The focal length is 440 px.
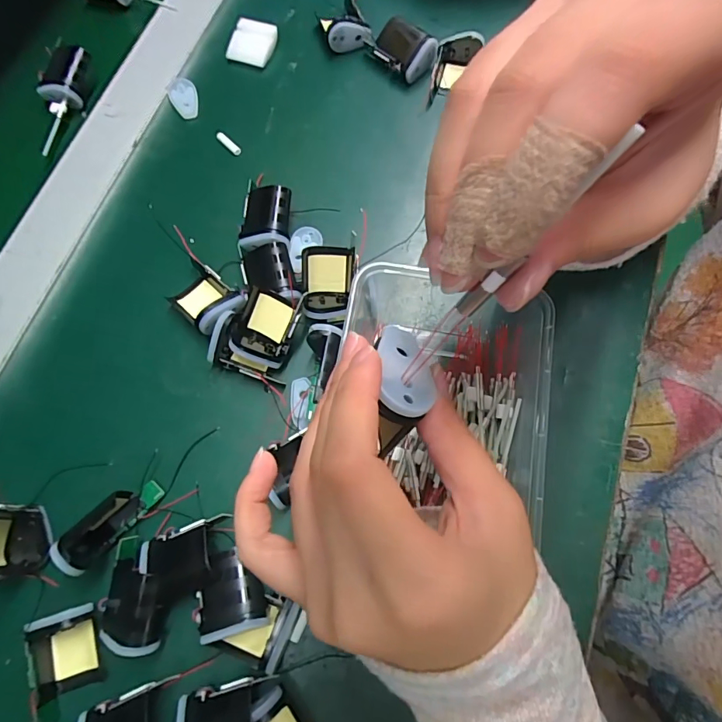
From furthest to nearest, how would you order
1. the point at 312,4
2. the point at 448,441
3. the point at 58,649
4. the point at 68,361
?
the point at 312,4 > the point at 68,361 > the point at 58,649 > the point at 448,441

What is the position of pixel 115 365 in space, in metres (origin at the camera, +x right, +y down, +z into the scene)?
(-0.165, 0.003, 0.295)

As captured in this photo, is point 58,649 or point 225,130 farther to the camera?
point 225,130

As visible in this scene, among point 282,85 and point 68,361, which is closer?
point 68,361

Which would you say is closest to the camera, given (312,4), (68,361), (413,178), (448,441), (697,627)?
(448,441)

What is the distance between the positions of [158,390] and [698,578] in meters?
0.32

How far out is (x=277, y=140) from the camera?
0.34 m

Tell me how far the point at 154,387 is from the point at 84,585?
4.79 inches

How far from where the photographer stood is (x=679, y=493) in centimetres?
23.0

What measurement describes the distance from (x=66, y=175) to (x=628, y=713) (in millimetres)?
553

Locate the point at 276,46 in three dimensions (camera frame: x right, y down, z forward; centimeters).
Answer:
(-7.1, -26.4, 36.9)

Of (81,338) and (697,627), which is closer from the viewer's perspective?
(697,627)

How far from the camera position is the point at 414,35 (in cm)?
34.5

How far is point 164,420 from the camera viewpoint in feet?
0.94

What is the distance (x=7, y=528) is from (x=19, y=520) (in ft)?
0.04

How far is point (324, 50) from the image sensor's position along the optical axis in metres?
0.37

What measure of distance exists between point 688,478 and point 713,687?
89mm

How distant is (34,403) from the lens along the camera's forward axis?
0.29 m

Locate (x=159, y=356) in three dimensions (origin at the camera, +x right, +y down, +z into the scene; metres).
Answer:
(-0.136, -0.003, 0.298)

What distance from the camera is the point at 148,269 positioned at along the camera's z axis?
0.31 meters

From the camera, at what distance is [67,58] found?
0.35 metres

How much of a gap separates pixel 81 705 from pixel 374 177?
37.8cm

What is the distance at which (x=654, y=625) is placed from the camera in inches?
8.67
